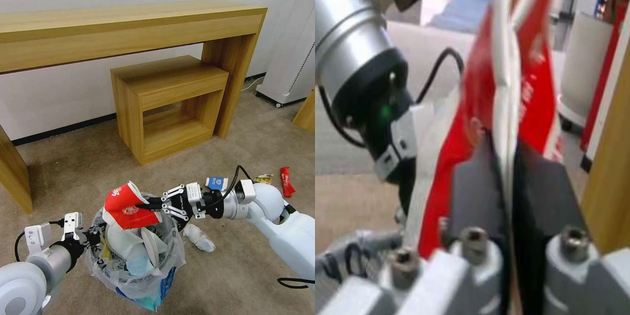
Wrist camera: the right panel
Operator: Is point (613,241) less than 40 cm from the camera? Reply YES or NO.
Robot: NO
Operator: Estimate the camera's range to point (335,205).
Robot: 99.5 cm
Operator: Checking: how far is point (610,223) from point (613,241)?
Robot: 5.4 cm
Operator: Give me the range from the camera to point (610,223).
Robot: 85.6 cm
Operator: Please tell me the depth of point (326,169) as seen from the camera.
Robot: 116.5 cm
